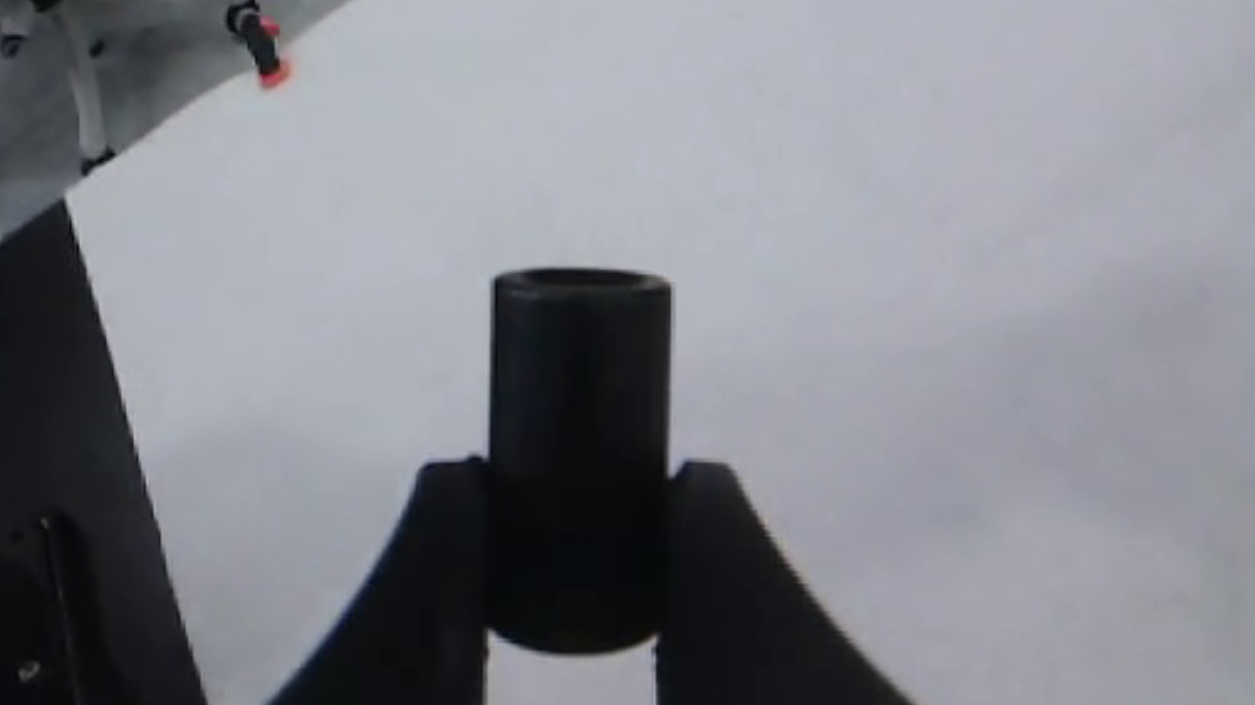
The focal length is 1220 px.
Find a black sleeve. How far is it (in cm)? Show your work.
Pixel: (580, 441)
Edges: (489, 460), (667, 463)
Apparent size = √((667 - 489)² + (463 - 460)²) = 178 px
Actual size ≈ 1.6 cm
Distance from the camera = focal length · actual size / apparent size = 1220 · 1.6 / 178 = 11.0 cm
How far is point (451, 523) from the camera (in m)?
0.102
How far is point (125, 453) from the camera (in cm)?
54.1
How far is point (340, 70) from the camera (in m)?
0.673
